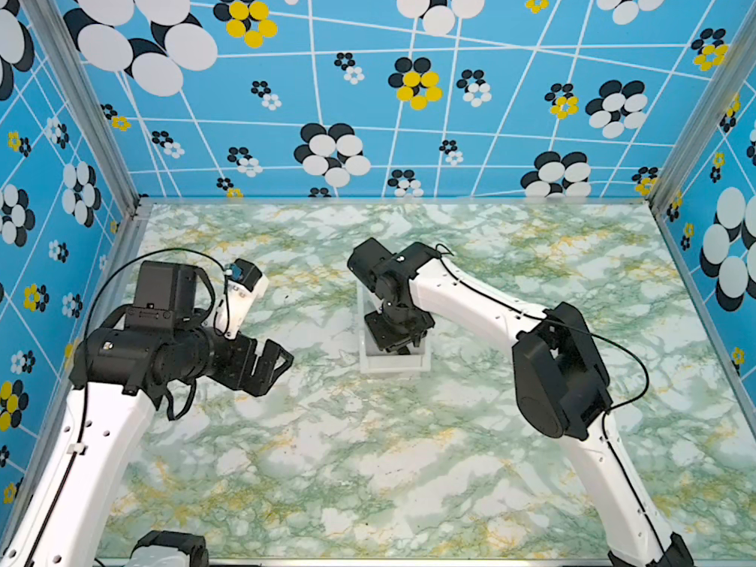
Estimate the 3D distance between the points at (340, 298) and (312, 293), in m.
0.056
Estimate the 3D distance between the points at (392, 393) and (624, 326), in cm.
45.4
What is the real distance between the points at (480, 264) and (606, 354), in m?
0.282
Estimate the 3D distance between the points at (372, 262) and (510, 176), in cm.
54.8
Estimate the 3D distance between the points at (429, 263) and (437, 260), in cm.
1.2
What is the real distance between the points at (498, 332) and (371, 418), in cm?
36.8
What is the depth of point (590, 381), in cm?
61.8
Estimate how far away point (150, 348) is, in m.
0.502
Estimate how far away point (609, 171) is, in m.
1.209
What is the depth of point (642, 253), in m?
1.130
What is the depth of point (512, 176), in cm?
122.8
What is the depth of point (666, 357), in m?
0.979
